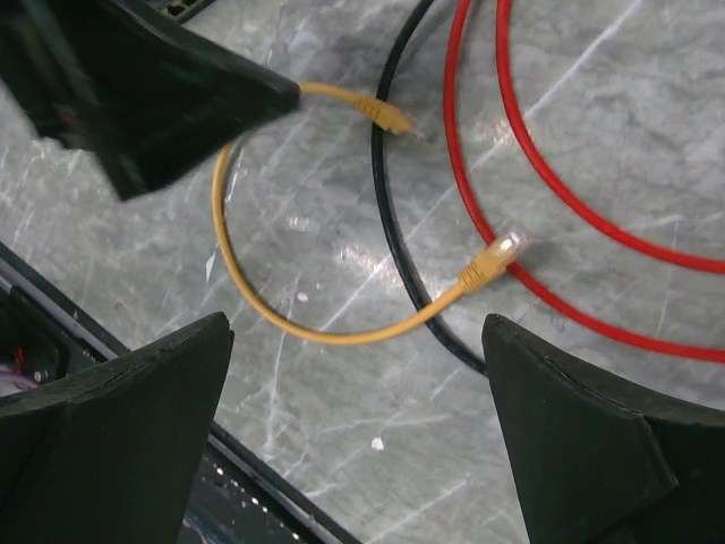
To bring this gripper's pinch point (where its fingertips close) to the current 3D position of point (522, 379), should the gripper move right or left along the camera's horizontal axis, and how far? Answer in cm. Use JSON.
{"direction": "right", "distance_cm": 4.4}

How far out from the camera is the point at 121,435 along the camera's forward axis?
8.6cm

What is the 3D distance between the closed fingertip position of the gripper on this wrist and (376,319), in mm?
127

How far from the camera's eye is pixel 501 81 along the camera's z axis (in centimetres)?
22.4

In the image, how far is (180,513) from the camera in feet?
0.368

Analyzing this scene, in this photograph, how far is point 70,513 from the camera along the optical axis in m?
0.074

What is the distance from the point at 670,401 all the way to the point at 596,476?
0.020 m

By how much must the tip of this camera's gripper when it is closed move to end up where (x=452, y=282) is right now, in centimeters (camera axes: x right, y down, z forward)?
(5.1, -1.1, 10.1)

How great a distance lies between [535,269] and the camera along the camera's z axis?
229 millimetres

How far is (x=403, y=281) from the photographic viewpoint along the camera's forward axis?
260 mm

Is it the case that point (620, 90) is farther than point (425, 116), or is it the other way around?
point (425, 116)

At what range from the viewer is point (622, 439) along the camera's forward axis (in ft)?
0.220

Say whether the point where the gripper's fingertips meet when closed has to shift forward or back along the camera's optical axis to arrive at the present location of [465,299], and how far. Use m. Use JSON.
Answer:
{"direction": "forward", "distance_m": 0.099}

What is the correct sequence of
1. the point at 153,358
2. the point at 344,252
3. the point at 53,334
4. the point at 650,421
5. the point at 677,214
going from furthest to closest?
the point at 53,334 > the point at 344,252 > the point at 677,214 > the point at 153,358 > the point at 650,421

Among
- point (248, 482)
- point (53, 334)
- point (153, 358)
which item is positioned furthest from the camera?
point (53, 334)

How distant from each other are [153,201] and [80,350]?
0.603 ft

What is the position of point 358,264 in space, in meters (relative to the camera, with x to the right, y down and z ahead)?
(-0.008, -0.003, 0.277)

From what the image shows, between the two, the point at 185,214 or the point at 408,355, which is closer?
the point at 408,355

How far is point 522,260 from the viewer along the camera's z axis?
232 mm

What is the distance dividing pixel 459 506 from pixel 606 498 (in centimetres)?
21.7

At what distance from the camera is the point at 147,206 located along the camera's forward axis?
36.4cm

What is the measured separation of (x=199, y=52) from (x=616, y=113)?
181 millimetres

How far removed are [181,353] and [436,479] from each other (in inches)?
8.16

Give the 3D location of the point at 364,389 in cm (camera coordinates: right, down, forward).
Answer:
(-0.4, 7.6, 28.5)

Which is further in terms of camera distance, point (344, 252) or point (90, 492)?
point (344, 252)

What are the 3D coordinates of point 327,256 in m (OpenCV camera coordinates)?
(-0.028, -0.008, 0.287)

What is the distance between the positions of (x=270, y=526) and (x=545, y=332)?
0.832 ft
